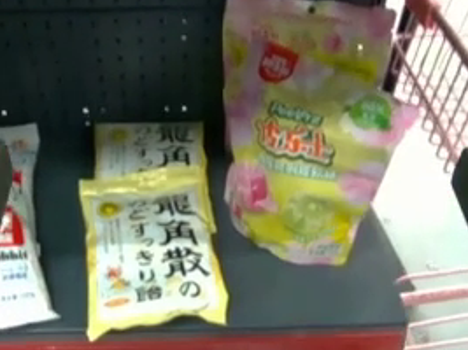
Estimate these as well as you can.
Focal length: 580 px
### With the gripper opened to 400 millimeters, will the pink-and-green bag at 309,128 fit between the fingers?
yes

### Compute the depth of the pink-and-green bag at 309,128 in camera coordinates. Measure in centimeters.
49.7 centimeters

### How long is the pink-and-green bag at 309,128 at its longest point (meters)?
0.257 meters

